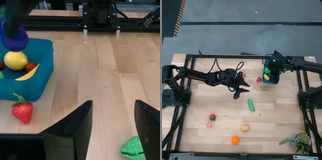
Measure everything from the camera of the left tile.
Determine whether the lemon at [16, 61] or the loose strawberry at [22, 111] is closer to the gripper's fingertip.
Go with the loose strawberry.
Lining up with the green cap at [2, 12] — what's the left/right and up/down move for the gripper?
Just 142 mm left and 77 mm up.
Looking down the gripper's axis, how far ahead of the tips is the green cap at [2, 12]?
114 mm from the fingertips.
